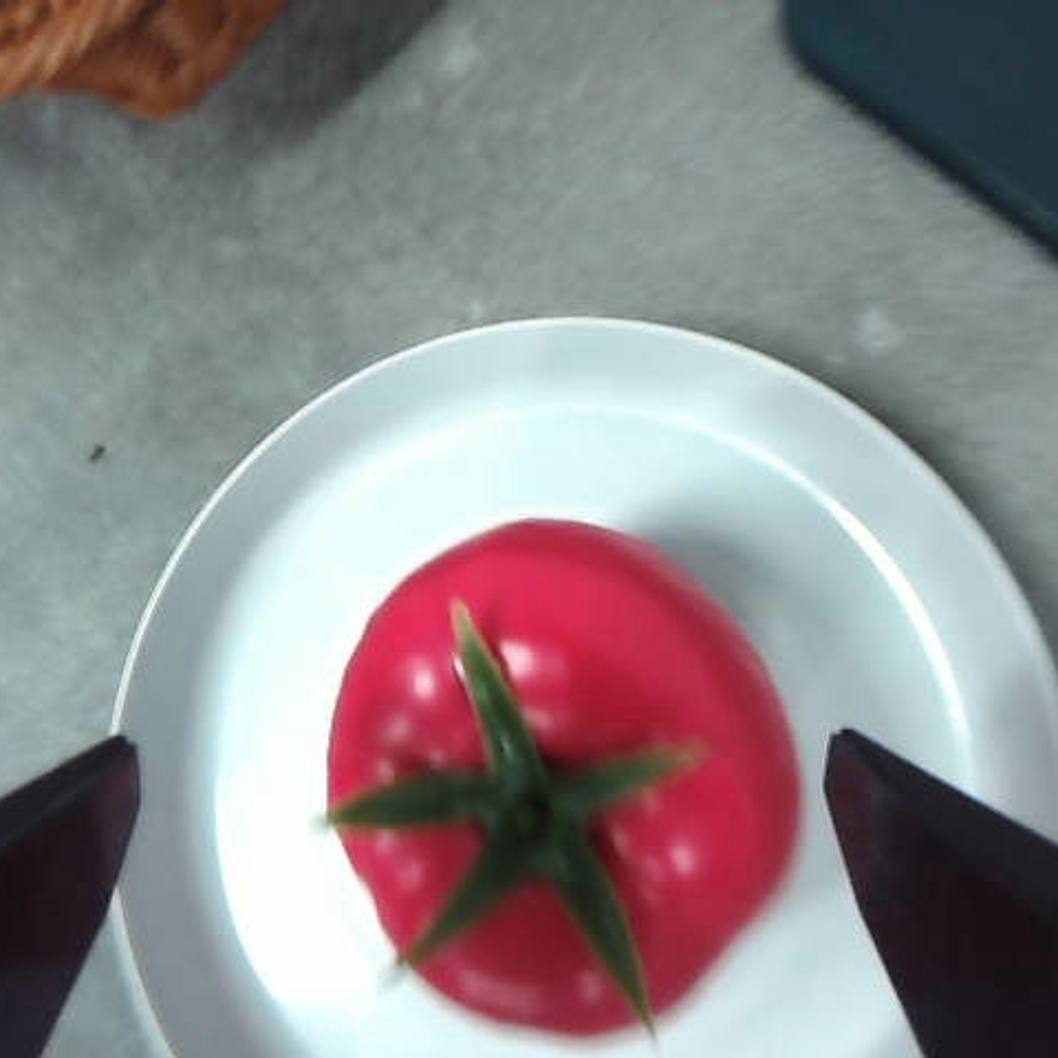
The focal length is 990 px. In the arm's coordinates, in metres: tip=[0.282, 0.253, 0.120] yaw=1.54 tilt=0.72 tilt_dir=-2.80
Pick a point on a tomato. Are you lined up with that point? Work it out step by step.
Tomato: at (558, 772)
Where the gripper would land if lowered straight down: (527, 771)
Offset right in the picture ≈ 0.004 m
Offset up in the picture ≈ 0.000 m
Picture right, in the arm's axes = (cos(yaw), sin(yaw)) = (cos(1.54), sin(1.54)) = (0.031, 1.000)
Picture up, in the arm's axes = (-sin(yaw), cos(yaw)) = (-1.000, 0.031)
Move = offset right · picture right + offset up · picture up = 0.004 · (0.031, 1.000) + 0.000 · (-1.000, 0.031) = (0.000, 0.004) m
New position = tip + move = (0.282, 0.253) + (0.000, 0.004) = (0.282, 0.257) m
Length of the move = √(0.000² + 0.004²) = 0.004 m
Lined up (within 0.02 m)? 0.004 < 0.02, so yes
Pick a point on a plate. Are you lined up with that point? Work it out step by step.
Plate: at (488, 419)
Where the gripper would land if lowered straight down: (527, 771)
Offset right in the picture ≈ -0.023 m
Offset up in the picture ≈ 0.079 m
Picture right, in the arm's axes = (cos(yaw), sin(yaw)) = (cos(1.54), sin(1.54)) = (0.031, 1.000)
Picture up, in the arm's axes = (-sin(yaw), cos(yaw)) = (-1.000, 0.031)
Move = offset right · picture right + offset up · picture up = -0.023 · (0.031, 1.000) + 0.079 · (-1.000, 0.031) = (-0.080, -0.021) m
New position = tip + move = (0.282, 0.253) + (-0.080, -0.021) = (0.202, 0.232) m
Length of the move = √((-0.080)² + (-0.021)²) = 0.083 m
Lined up (within 0.02 m)? 0.083 ≥ 0.02, so no
